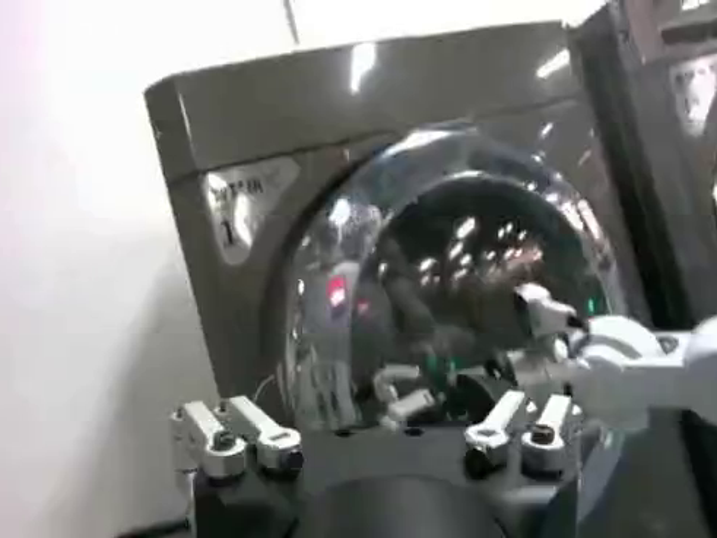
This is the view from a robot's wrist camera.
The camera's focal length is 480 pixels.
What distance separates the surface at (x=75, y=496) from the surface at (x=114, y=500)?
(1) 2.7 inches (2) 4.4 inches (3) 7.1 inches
2

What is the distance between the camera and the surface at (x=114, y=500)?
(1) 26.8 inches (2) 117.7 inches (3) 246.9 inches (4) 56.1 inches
4

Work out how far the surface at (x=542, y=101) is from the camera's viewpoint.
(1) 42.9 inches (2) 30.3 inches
2

